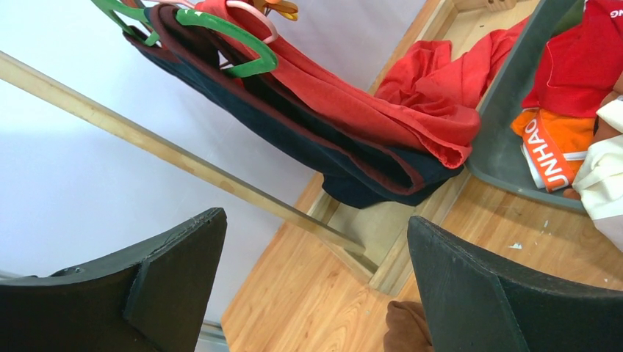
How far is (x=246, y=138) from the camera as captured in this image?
2.242 ft

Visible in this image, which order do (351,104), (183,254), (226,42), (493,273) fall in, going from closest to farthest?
(493,273)
(183,254)
(226,42)
(351,104)

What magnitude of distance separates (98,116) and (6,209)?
1.271ft

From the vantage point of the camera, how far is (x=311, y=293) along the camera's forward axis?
59.7 cm

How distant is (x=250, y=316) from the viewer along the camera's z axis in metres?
0.699

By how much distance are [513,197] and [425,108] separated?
204 millimetres

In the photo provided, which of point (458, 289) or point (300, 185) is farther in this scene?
point (300, 185)

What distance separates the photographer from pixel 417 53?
2.017ft

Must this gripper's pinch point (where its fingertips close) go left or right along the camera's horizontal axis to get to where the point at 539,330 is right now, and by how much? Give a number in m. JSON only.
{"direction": "right", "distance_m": 0.043}

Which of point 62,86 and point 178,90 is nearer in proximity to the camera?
point 62,86

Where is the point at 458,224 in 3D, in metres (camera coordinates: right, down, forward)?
(0.203, 0.064, 0.452)

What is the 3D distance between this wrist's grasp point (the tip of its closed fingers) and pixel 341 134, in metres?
0.190

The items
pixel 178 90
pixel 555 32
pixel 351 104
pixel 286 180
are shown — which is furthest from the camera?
pixel 286 180

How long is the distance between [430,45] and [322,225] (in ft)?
1.403

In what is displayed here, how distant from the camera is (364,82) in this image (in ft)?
2.560

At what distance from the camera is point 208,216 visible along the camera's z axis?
0.429 feet

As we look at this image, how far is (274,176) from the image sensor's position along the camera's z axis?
73.9cm

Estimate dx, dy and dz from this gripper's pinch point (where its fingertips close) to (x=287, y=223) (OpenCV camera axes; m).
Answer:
(-0.070, 0.088, 0.615)

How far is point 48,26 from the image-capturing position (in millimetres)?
491

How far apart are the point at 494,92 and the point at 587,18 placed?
0.119 metres

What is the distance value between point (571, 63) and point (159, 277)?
17.16 inches

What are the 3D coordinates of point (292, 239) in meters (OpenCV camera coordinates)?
(-0.055, 0.137, 0.722)

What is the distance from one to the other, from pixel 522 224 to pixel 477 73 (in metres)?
0.262

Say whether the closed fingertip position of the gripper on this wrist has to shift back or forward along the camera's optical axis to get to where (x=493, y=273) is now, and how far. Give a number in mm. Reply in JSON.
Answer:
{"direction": "back", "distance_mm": 70}

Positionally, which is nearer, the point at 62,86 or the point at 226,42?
the point at 226,42

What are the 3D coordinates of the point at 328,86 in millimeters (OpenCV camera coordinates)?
(10, -80, 273)

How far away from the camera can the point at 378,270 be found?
450 millimetres
